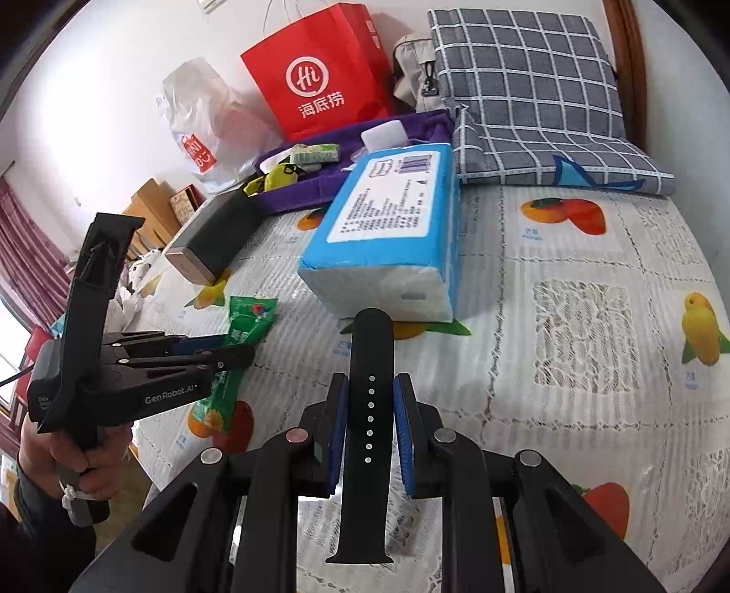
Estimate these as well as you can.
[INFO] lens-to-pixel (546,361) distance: 0.137 meters
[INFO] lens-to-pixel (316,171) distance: 0.395 meters
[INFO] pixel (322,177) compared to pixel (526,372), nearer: Pixel (526,372)
